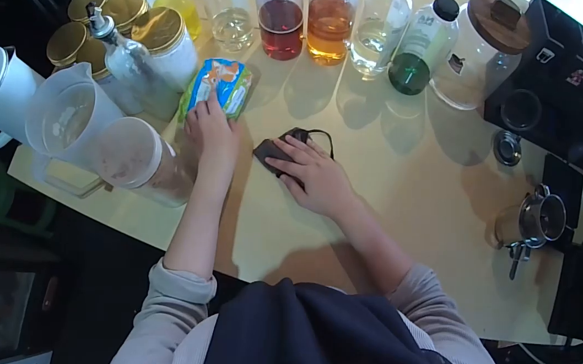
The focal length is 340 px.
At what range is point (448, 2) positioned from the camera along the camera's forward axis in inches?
16.03

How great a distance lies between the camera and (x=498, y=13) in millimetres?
420

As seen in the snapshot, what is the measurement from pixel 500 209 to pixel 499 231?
0.044 meters

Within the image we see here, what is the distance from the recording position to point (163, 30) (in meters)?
0.460

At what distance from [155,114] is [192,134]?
4.90 inches

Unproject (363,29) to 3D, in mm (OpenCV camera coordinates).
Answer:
(138, -268, 556)

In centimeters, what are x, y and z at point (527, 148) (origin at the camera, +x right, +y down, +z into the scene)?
(52.3, -5.6, 60.8)

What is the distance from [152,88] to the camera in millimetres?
566

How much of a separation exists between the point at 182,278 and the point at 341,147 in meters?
0.349

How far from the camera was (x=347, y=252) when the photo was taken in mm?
555

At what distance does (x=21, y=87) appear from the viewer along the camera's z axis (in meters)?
0.423

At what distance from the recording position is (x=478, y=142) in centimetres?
61.0

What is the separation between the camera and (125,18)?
1.535 feet

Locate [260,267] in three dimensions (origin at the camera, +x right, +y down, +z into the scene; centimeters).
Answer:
(-4.9, 14.2, 55.3)

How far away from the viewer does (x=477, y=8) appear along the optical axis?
17.04 inches

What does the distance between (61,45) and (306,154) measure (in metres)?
0.467
